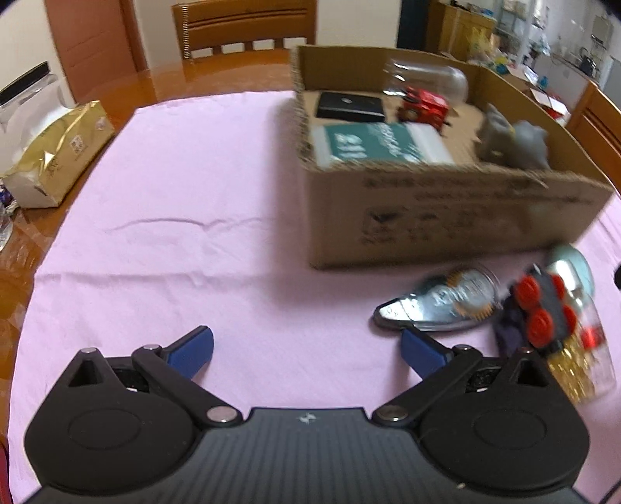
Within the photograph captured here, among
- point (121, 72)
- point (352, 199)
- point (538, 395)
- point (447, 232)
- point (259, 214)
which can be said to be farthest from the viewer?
point (121, 72)

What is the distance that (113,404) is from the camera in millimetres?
54

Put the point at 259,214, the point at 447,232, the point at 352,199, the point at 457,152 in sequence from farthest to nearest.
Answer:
the point at 457,152 > the point at 259,214 > the point at 447,232 > the point at 352,199

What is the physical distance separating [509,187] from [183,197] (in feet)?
0.73

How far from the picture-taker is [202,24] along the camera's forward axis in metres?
0.53

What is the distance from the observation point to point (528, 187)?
0.12 meters

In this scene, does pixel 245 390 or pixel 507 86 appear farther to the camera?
pixel 507 86

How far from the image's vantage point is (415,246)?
0.523 ft

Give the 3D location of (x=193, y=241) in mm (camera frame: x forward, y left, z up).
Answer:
(186, 77, 13)

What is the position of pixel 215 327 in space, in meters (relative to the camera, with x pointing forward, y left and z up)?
(0.153, 0.051, -0.037)

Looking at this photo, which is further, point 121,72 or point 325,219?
point 121,72

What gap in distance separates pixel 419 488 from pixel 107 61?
6.693ft

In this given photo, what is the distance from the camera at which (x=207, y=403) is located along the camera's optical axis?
64 millimetres

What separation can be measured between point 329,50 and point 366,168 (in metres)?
0.24

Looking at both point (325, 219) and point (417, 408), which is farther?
point (325, 219)

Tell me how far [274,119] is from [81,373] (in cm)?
28.0

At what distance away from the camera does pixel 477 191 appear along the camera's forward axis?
0.12m

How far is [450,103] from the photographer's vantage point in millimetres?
271

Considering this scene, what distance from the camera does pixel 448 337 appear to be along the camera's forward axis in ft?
0.48

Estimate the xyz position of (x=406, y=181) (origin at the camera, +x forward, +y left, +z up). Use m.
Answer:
(0.118, -0.044, 0.035)

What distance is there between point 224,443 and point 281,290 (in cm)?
11.7

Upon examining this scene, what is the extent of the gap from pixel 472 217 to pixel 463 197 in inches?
0.79

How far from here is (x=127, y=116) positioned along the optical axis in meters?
0.31
